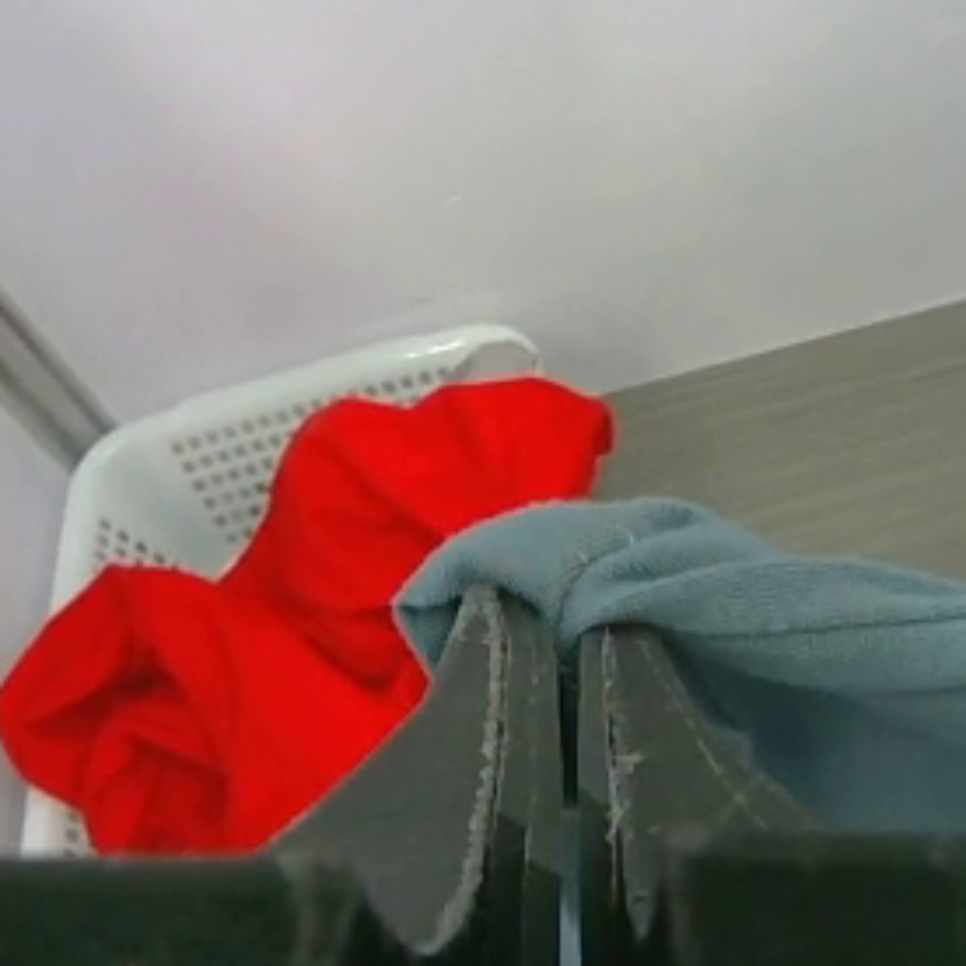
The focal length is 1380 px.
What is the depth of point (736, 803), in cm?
8.6
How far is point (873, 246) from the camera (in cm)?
75.5
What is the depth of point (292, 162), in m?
0.666
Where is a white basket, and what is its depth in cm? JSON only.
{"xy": [166, 491], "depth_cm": 77.1}
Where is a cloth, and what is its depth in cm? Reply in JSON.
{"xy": [183, 708], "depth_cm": 61.9}
